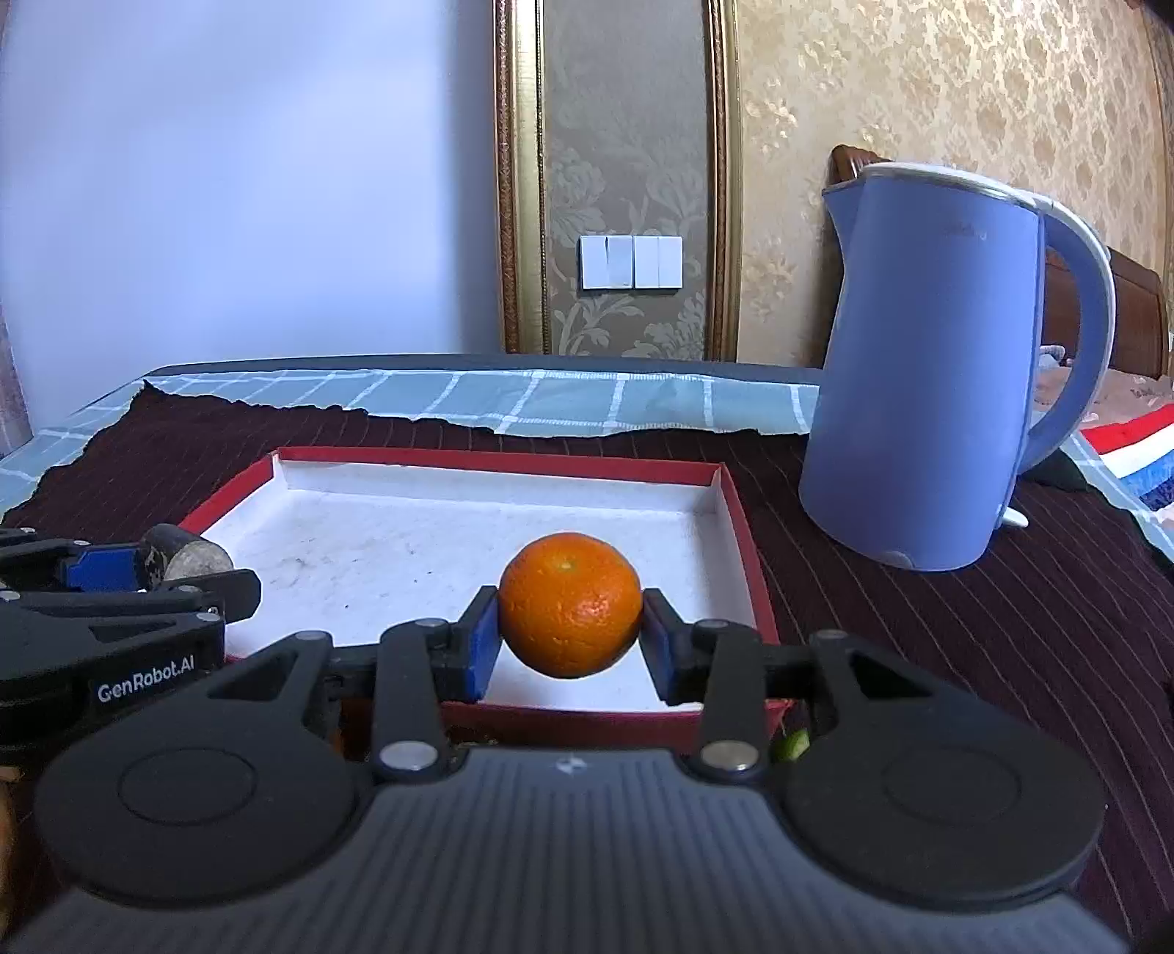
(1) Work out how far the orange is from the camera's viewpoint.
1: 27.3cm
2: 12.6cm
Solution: 2
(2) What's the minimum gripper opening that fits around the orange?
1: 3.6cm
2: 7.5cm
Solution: 1
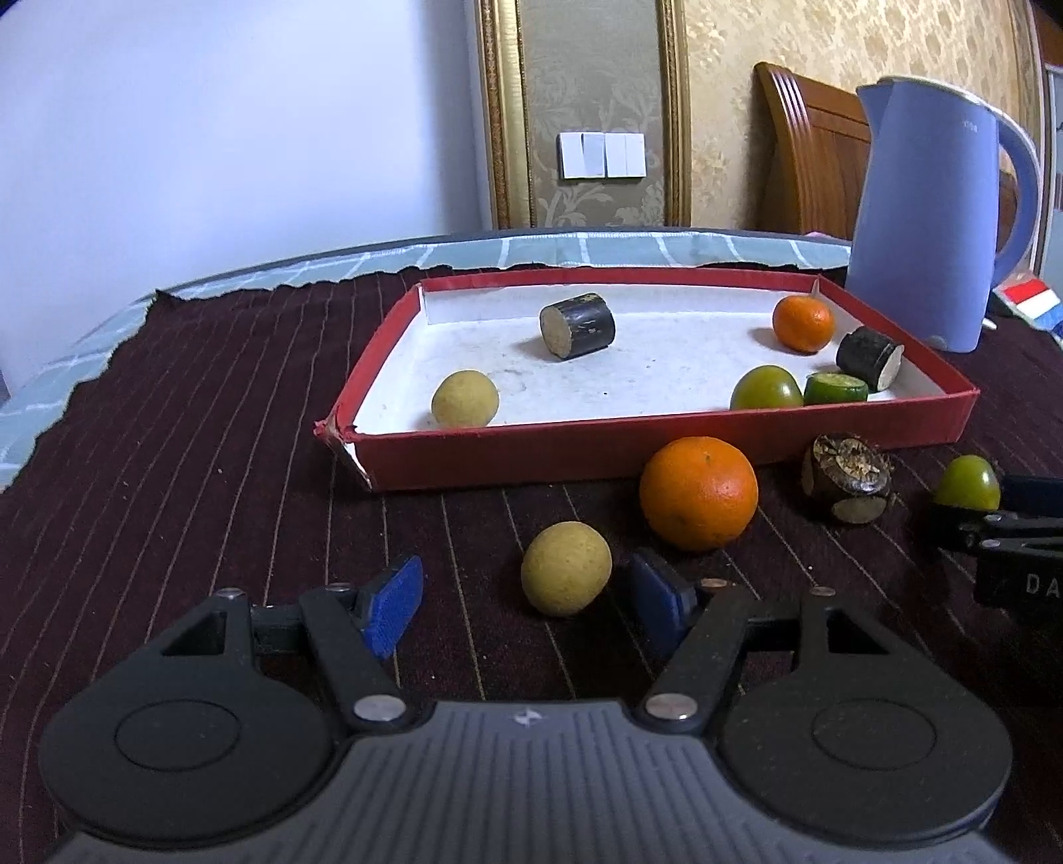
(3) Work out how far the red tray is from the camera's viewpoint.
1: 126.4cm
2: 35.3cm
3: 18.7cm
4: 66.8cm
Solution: 3
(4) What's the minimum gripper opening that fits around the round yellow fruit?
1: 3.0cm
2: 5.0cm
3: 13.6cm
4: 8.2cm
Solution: 1
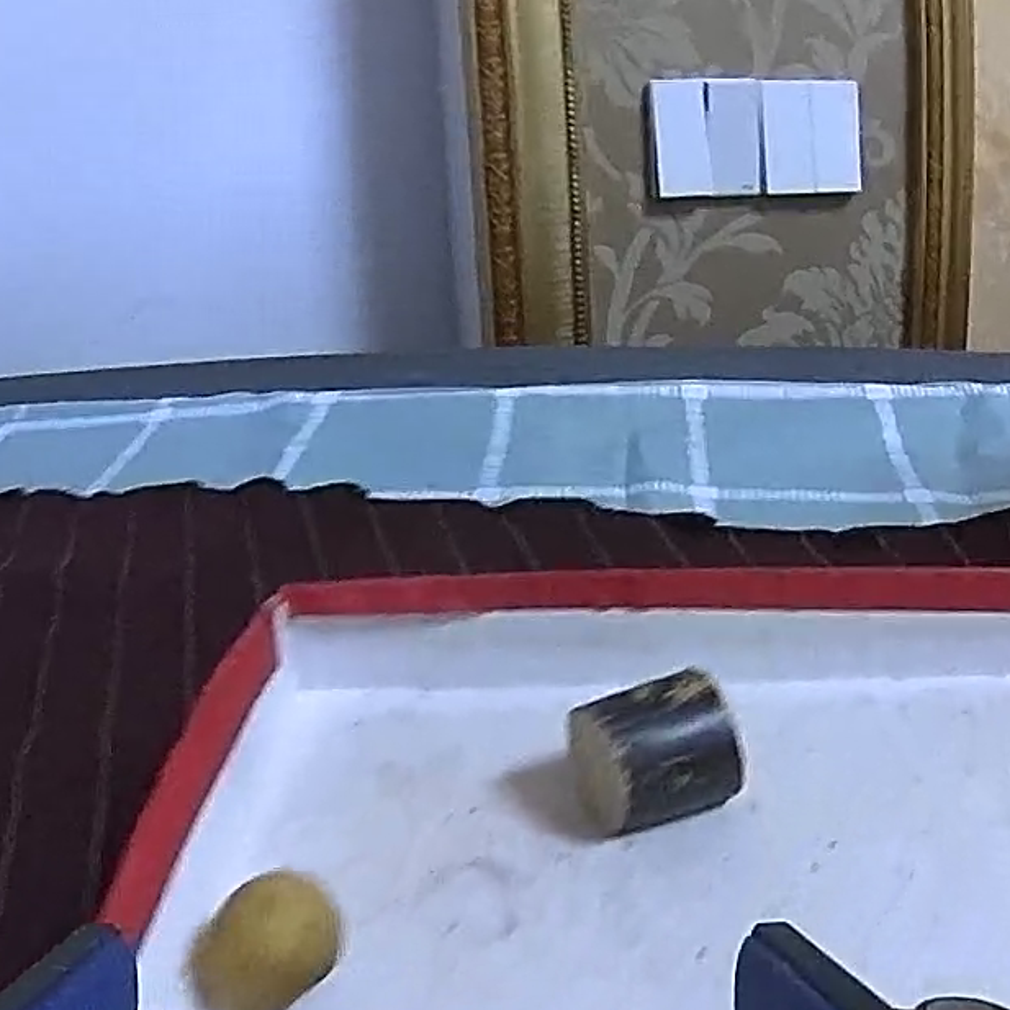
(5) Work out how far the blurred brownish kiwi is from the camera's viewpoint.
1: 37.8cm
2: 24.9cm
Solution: 2
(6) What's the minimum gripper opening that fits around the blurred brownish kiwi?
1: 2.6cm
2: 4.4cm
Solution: 1
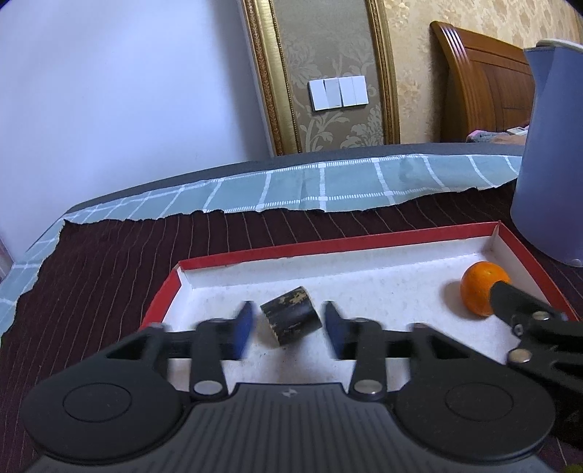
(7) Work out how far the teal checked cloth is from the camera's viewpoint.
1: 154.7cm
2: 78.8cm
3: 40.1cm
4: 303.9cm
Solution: 3
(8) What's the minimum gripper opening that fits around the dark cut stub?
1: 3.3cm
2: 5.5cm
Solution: 1
